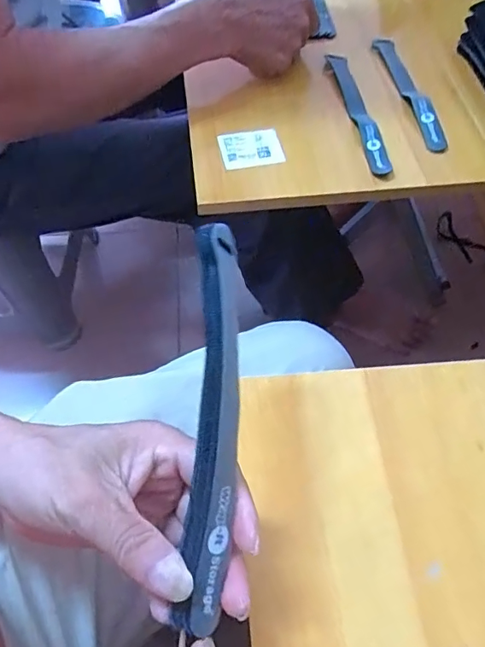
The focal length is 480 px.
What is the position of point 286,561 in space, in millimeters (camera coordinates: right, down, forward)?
(26, 142, 289)

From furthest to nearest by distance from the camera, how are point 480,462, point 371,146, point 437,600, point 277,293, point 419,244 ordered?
point 419,244, point 277,293, point 371,146, point 480,462, point 437,600

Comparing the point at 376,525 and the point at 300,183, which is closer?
the point at 376,525

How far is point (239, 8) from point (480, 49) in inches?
12.15

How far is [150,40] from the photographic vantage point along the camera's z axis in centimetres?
45.9

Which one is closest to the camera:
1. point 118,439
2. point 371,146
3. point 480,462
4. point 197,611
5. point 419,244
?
point 197,611

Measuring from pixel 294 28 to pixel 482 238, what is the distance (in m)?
0.74

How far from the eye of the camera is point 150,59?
18.61 inches

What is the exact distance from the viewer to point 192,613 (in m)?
0.22

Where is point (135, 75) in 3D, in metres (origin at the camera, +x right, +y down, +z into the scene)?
(-0.107, -0.247, 0.482)

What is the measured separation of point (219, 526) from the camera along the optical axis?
0.748 ft

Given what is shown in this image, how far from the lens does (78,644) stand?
0.34 metres

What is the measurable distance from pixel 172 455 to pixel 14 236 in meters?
0.50

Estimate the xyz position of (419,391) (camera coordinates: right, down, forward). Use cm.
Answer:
(12.8, 4.9, 34.9)

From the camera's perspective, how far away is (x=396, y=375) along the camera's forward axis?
1.162 feet

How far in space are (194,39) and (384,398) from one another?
39.0 cm

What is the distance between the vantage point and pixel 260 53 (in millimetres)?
526

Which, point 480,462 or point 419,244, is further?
point 419,244

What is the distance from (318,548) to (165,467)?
0.12 meters

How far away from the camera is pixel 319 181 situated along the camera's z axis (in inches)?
19.05

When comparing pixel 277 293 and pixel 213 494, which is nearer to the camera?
pixel 213 494

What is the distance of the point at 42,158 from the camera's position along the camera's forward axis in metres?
0.54

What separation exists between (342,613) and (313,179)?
37.5 cm
